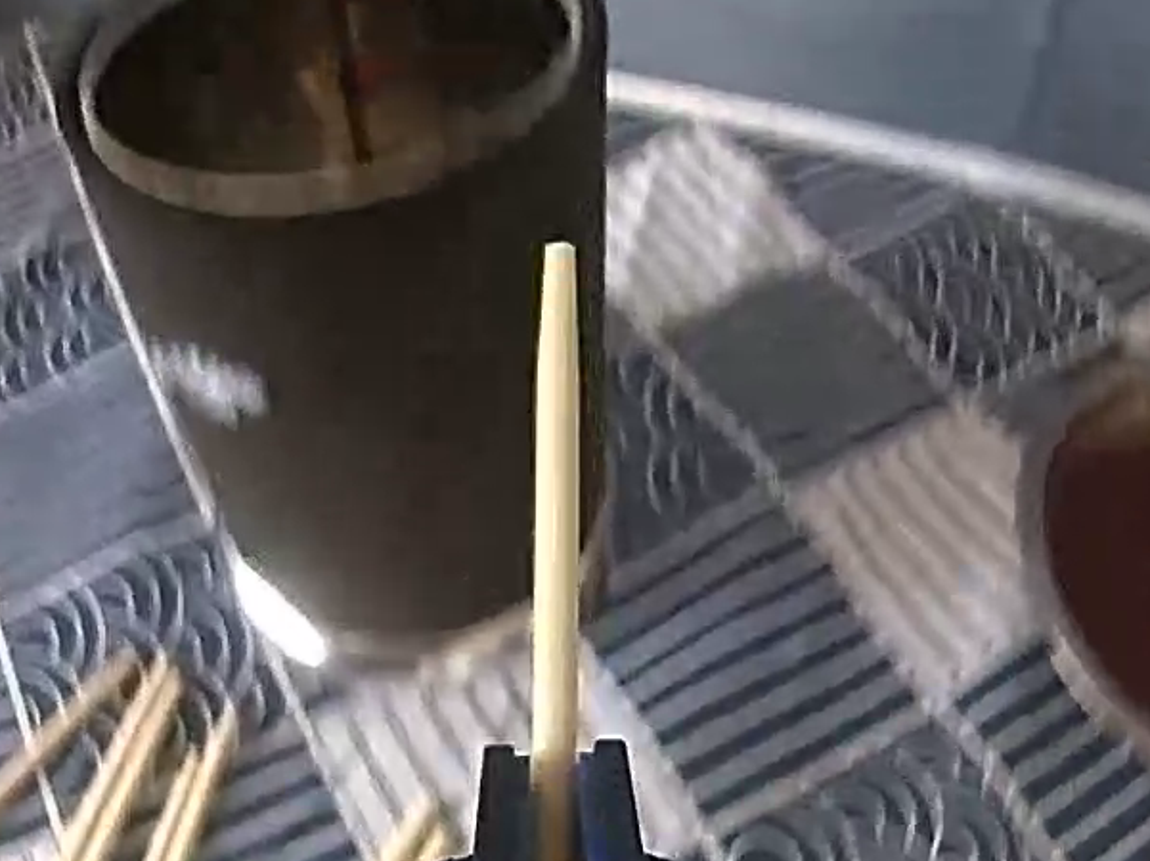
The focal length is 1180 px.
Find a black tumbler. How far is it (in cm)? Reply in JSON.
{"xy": [341, 291], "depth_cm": 20.5}
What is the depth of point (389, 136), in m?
0.274
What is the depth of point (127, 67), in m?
0.228
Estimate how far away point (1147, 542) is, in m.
0.305
